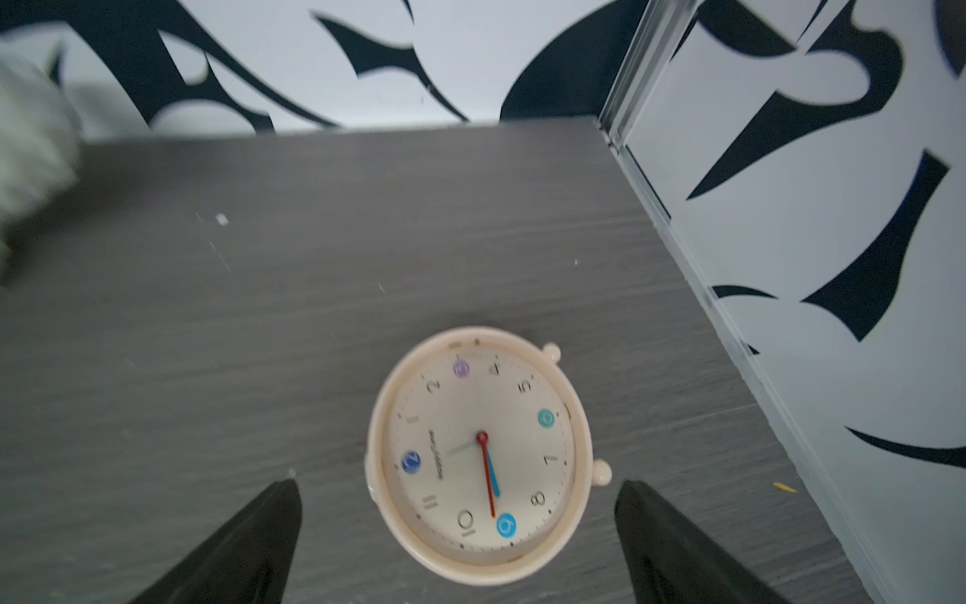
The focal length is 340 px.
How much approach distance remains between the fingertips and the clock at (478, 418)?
The clock at (478, 418) is 0.083 m ahead.

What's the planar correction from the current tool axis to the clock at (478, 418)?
Go 0.004 m right and 0.053 m down.

